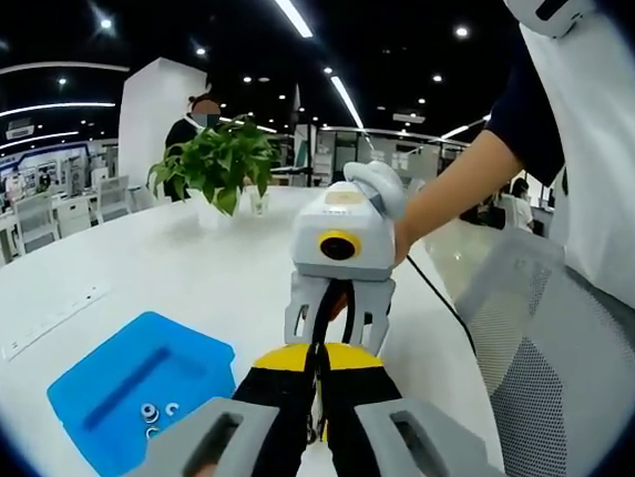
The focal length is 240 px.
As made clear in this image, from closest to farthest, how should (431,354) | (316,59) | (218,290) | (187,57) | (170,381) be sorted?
(170,381) < (431,354) < (218,290) < (187,57) < (316,59)

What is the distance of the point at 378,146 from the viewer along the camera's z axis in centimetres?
527.5

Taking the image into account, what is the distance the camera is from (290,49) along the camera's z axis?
270.3 cm

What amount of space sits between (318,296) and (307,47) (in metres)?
3.840

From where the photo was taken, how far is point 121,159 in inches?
94.19

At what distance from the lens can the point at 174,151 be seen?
0.603m

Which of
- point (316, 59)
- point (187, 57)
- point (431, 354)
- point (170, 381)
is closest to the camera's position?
point (170, 381)

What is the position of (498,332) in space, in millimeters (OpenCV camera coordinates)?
(259, 134, 240)

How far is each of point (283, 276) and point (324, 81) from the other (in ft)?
15.118

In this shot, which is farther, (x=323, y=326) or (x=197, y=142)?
(x=197, y=142)

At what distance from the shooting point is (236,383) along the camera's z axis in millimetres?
190

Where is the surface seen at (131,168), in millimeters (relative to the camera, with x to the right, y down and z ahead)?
(-2577, -975, 2372)

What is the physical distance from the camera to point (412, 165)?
17.315 feet

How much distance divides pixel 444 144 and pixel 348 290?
20.838 feet

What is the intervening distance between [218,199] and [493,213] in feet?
18.761

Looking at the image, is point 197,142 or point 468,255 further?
point 468,255

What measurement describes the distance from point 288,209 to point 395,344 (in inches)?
31.83

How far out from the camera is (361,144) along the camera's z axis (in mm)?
5308

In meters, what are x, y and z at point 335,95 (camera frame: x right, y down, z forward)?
(0.391, -3.083, 4.392)

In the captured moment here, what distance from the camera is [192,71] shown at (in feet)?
8.255

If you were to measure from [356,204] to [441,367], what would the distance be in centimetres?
21.5

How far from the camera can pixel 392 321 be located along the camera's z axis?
30.0cm

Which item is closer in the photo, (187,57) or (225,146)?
(225,146)
